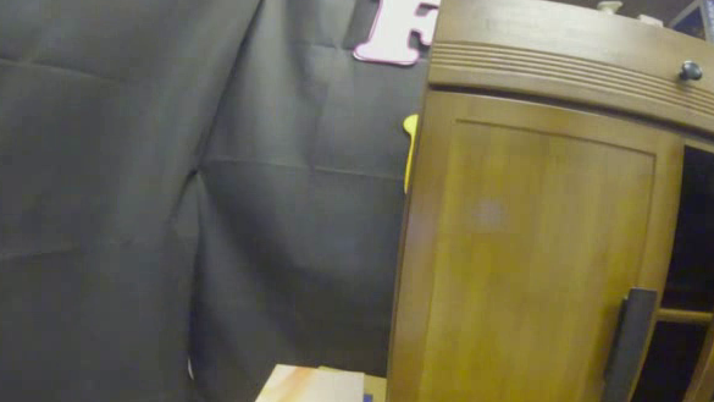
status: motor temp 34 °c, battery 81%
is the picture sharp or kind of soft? it's kind of soft, with fine details a bit blurry.
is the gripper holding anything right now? i can't see it holding anything in this view.
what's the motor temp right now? 34 °c
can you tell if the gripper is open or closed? no, the gripper's fingers can't be clearly seen here, so i can't tell.
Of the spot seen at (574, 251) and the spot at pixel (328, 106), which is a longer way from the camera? Probably the spot at pixel (328, 106).
